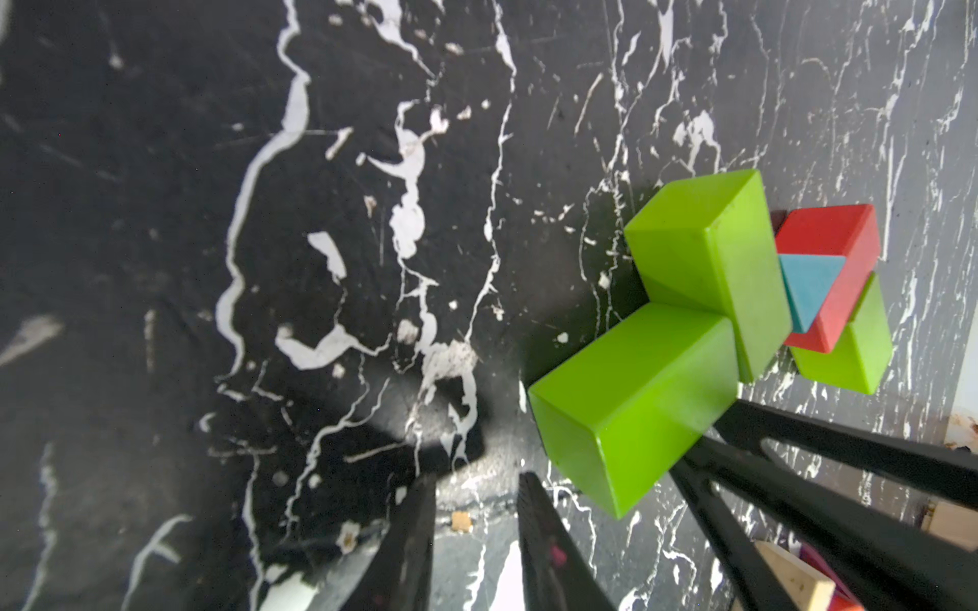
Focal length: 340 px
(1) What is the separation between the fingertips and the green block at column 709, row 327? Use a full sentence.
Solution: The straight-line distance between the gripper tips and the green block at column 709, row 327 is 80 mm.
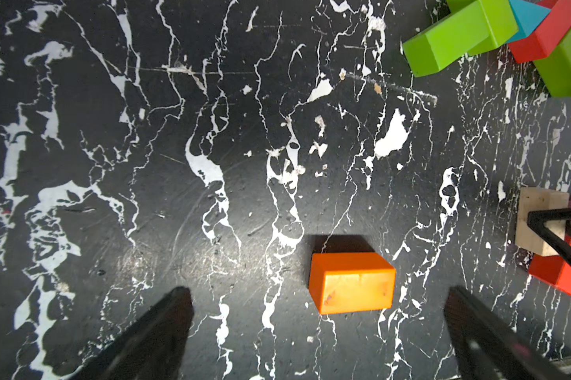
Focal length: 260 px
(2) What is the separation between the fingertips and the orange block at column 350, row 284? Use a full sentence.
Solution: The straight-line distance between the gripper tips and the orange block at column 350, row 284 is 100 mm.
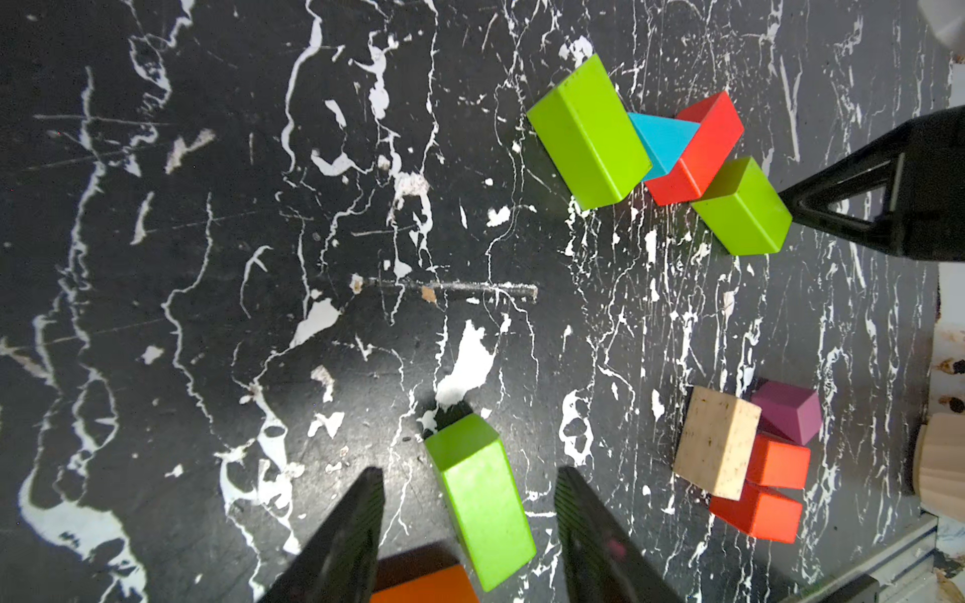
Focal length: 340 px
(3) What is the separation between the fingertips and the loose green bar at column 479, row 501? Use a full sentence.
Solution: The straight-line distance between the gripper tips and the loose green bar at column 479, row 501 is 57 mm.
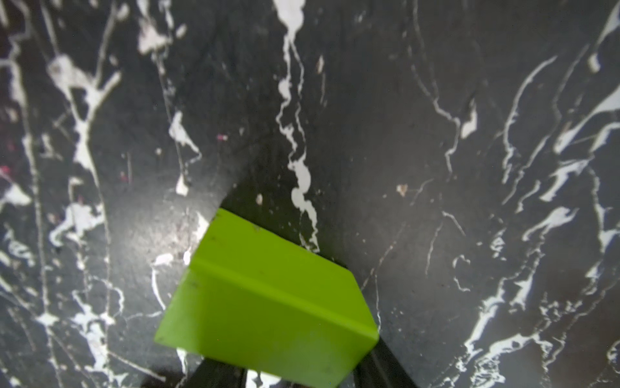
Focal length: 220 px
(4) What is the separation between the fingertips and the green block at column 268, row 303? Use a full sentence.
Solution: The straight-line distance between the gripper tips and the green block at column 268, row 303 is 44 mm.
